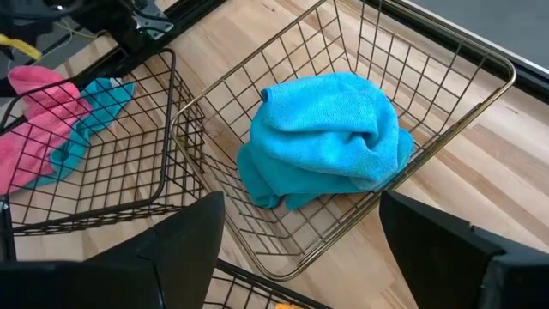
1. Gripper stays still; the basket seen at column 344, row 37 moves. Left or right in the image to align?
Left
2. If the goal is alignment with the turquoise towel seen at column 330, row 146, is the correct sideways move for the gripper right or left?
Right
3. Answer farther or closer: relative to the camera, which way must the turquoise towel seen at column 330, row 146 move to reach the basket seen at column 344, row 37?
Farther
